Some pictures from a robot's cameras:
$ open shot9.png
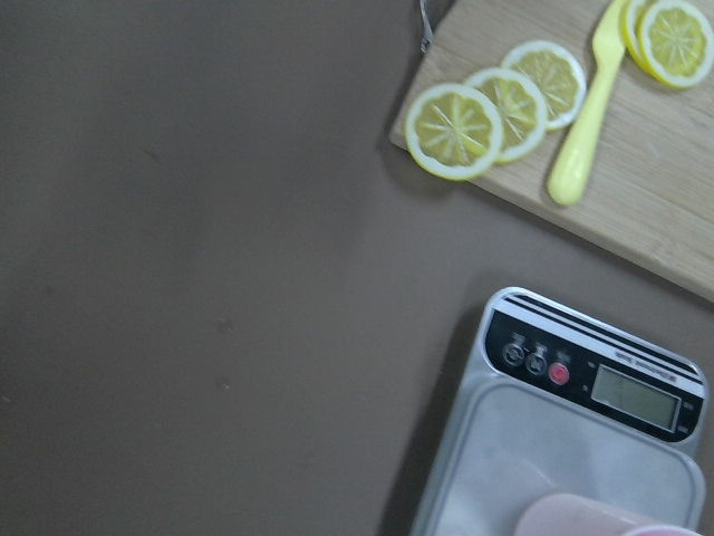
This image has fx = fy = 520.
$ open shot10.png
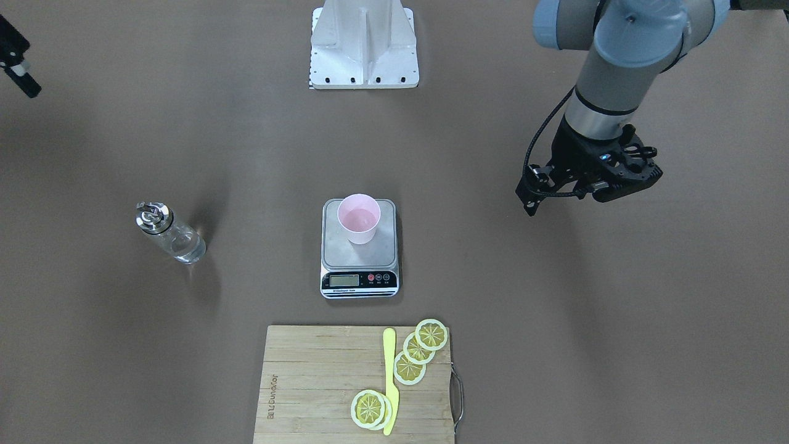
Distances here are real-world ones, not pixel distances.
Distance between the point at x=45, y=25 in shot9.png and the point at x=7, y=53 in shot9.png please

30mm

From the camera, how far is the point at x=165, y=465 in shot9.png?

313mm

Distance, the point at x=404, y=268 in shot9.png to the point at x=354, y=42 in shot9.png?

159mm

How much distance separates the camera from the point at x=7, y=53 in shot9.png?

336mm

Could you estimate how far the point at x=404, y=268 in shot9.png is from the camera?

343mm

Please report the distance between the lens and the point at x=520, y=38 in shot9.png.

352mm

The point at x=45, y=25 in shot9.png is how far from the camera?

341mm

